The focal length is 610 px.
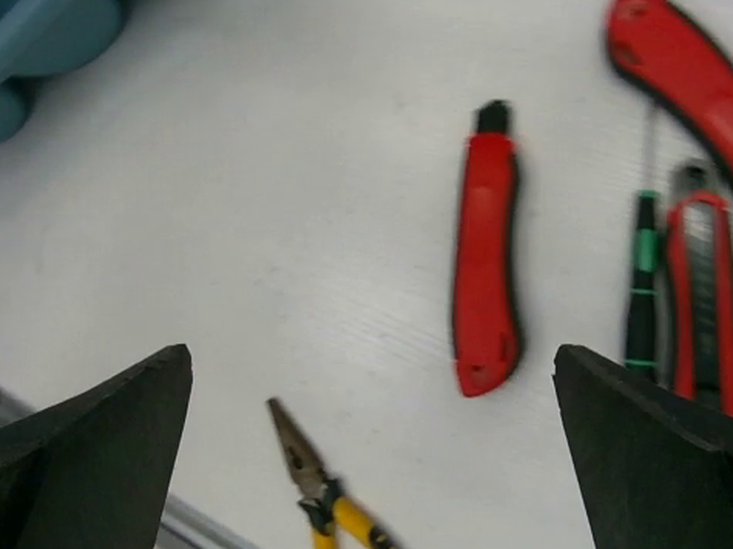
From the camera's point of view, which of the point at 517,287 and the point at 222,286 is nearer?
the point at 517,287

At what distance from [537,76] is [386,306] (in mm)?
155

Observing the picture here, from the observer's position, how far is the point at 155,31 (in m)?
0.438

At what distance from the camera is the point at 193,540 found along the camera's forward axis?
1.436ft

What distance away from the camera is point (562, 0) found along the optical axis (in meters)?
0.316

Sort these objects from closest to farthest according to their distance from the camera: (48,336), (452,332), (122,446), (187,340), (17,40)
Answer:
(122,446)
(452,332)
(17,40)
(187,340)
(48,336)

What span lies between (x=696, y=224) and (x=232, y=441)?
0.316 m

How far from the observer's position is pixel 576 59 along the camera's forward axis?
31.4 cm

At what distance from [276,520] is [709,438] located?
36.7cm

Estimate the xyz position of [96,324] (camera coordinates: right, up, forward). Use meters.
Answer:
(-0.210, -0.039, 0.474)

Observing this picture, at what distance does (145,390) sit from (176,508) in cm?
36.6

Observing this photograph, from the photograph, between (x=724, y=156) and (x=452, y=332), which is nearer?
(x=724, y=156)

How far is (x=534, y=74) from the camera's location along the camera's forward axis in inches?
12.75

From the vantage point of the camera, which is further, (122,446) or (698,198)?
(698,198)

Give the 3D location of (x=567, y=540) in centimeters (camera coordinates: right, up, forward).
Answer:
(10.8, -14.4, 32.5)

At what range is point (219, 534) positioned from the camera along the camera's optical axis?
42.8cm

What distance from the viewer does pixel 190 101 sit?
0.426 meters

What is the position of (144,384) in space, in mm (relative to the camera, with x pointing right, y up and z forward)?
(-44, -22, 122)

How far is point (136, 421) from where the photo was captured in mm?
117

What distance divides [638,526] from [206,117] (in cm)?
38.6

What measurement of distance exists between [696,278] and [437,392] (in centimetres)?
15.1

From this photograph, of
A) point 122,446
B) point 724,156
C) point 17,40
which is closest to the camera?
point 122,446

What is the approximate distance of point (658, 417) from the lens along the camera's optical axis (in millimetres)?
95
